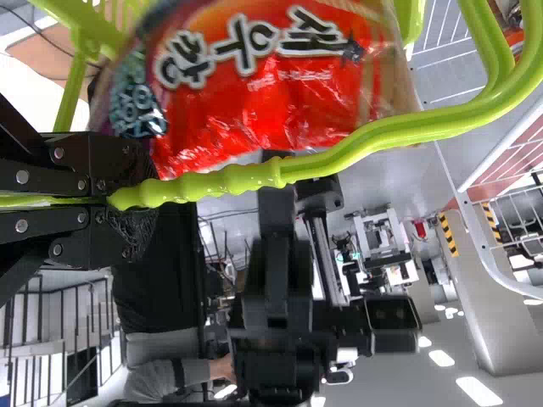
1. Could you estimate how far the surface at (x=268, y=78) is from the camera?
~17.9 centimeters
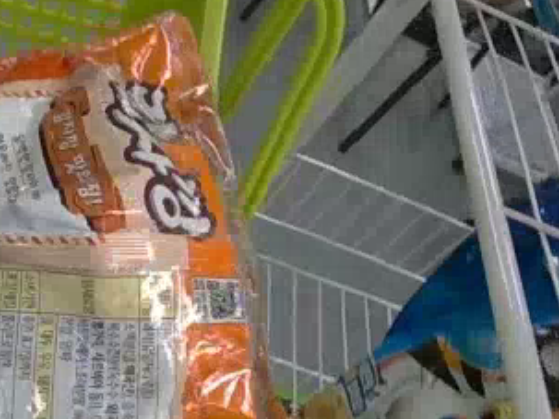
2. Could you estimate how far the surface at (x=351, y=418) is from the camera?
~48.8 centimeters
